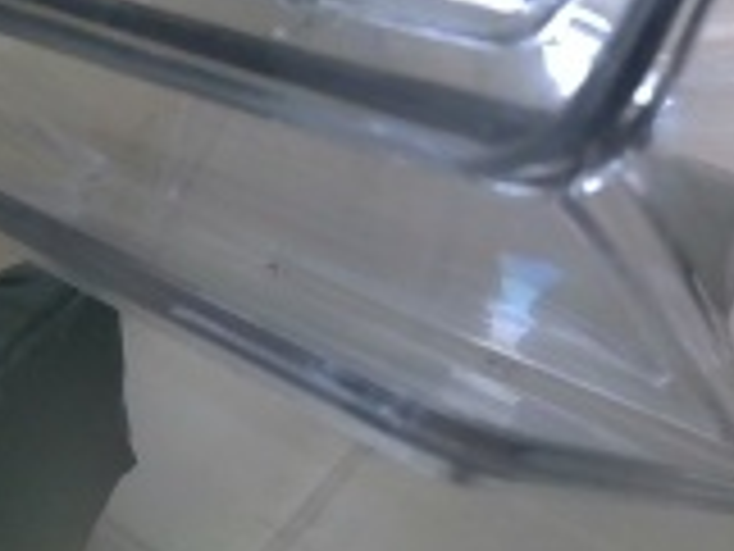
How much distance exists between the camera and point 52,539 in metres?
0.086

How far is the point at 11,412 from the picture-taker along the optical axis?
7.8 centimetres

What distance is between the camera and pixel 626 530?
0.856 feet

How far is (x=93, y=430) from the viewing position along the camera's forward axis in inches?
3.59

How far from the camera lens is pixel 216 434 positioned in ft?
1.034

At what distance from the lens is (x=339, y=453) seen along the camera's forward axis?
300 millimetres

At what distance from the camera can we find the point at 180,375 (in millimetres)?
337
